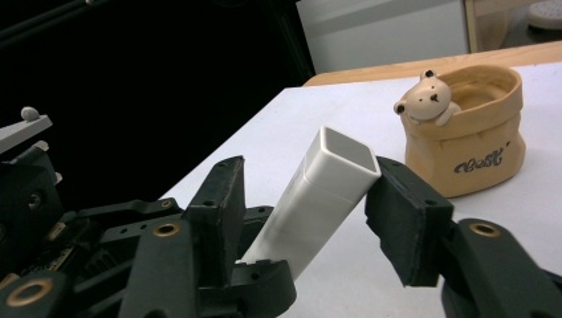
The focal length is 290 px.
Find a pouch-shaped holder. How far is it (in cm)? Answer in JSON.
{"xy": [465, 154], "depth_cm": 20.1}
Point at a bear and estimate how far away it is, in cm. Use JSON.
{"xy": [426, 104], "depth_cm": 18.3}
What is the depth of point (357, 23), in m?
1.471
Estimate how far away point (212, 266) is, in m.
0.069
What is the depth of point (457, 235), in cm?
6.4
